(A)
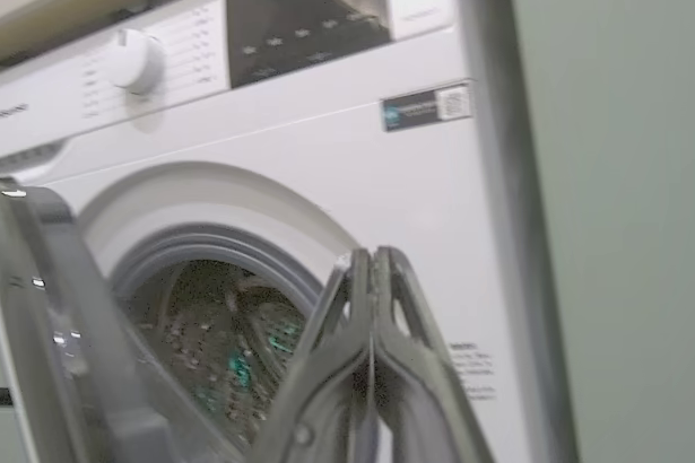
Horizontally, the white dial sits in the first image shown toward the left.
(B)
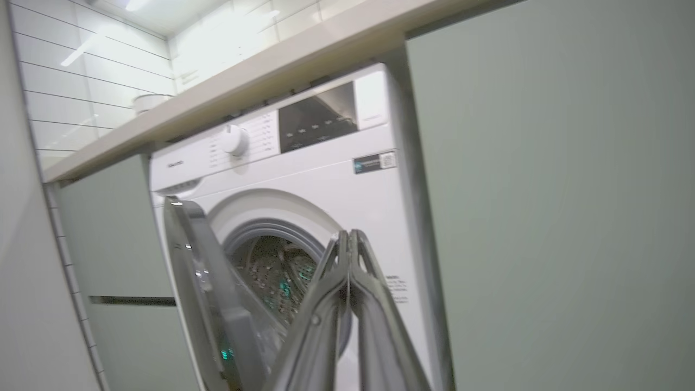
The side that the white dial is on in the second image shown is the left.
